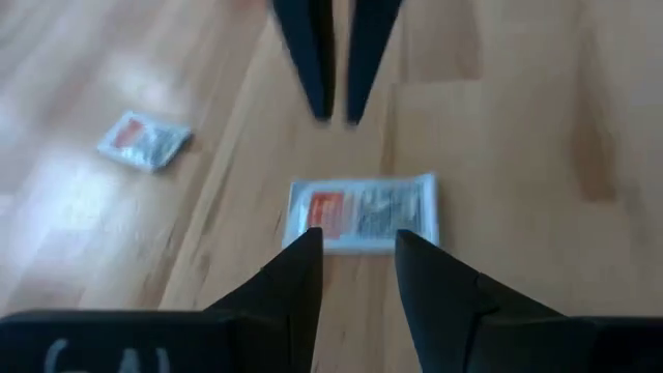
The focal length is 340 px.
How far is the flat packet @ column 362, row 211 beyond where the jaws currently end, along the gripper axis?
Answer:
3.4 cm.
